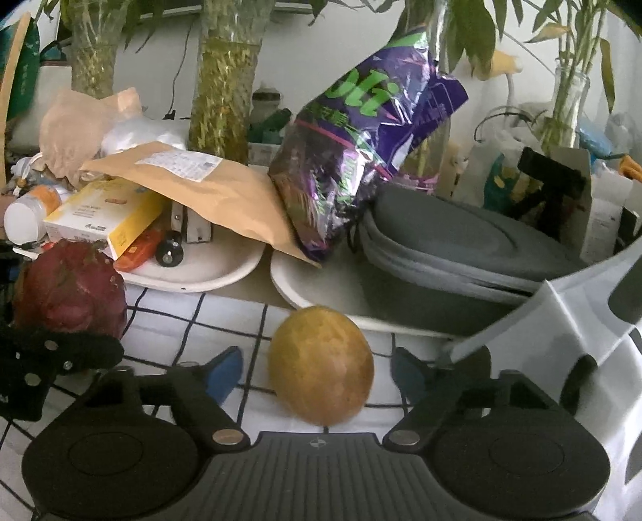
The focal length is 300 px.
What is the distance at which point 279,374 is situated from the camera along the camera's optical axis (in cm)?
13.5

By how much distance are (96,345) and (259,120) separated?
2.122ft

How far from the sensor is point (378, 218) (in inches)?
7.91

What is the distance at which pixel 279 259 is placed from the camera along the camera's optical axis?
0.237m

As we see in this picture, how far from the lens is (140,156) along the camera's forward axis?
205 millimetres

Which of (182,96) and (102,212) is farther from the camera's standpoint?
(182,96)

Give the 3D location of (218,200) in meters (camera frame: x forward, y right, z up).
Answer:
(0.200, -0.071, 0.056)

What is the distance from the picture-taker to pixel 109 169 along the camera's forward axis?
0.164 meters

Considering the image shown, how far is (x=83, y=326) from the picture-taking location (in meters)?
0.113

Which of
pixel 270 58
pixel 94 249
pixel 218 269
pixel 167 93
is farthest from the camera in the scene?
pixel 167 93

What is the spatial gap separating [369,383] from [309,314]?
4.6 centimetres

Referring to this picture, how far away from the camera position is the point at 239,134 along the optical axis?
300 mm

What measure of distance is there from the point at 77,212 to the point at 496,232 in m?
0.370

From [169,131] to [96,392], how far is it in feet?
1.097

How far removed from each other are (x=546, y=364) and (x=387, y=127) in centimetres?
20.1

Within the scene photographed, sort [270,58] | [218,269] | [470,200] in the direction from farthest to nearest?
[270,58]
[470,200]
[218,269]

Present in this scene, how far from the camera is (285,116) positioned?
0.563 m

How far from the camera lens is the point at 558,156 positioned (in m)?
0.256

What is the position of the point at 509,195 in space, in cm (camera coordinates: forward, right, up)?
(29.3, 22.6, 9.9)

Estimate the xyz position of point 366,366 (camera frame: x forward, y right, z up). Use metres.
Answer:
(0.140, 0.023, -0.042)

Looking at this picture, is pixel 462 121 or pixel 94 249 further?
pixel 462 121

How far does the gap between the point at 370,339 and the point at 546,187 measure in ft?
0.899
